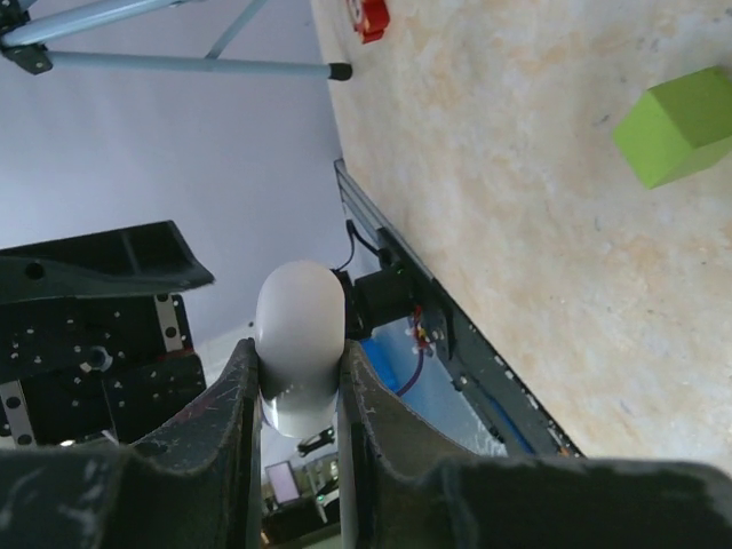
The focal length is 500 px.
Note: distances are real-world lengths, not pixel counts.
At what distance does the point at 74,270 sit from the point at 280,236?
0.66 m

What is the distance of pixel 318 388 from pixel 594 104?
18.5 cm

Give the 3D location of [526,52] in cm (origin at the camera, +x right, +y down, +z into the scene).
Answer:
(8.1, -11.3, 25.8)

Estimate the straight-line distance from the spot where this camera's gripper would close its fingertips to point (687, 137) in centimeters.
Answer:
13.3

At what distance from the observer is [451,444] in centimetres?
7.7

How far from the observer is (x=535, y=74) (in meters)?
0.26

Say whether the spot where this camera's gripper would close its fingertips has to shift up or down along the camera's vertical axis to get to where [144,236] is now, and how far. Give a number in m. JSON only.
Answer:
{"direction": "up", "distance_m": 0.039}

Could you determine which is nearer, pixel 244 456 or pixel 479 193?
pixel 244 456

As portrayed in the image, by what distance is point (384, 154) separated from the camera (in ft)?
1.80

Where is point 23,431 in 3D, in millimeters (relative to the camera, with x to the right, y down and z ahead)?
(-166, 76, 223)

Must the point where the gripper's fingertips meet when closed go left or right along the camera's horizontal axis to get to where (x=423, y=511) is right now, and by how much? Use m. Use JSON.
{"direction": "right", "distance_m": 0.022}

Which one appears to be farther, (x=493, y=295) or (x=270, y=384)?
(x=493, y=295)

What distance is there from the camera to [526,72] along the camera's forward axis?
0.26 metres

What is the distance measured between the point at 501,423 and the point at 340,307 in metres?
0.38

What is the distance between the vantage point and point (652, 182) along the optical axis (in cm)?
17.8

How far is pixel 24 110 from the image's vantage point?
2.017 ft

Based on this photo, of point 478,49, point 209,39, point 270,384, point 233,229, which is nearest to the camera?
point 270,384

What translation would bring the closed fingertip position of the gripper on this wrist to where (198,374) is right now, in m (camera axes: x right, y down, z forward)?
(-0.072, 0.032, 0.108)

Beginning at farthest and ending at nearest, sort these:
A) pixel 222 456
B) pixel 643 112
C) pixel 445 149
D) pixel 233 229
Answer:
pixel 233 229
pixel 445 149
pixel 643 112
pixel 222 456

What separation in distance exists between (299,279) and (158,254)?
113 millimetres

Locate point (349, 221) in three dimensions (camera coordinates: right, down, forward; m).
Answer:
(-0.030, -0.091, 0.853)

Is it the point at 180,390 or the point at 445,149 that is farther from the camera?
the point at 445,149

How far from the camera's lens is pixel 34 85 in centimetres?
60.4

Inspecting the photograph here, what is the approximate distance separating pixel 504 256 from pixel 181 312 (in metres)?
0.22

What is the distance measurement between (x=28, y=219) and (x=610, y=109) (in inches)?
30.18

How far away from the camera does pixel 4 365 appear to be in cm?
21.1

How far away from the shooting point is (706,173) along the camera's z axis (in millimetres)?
188
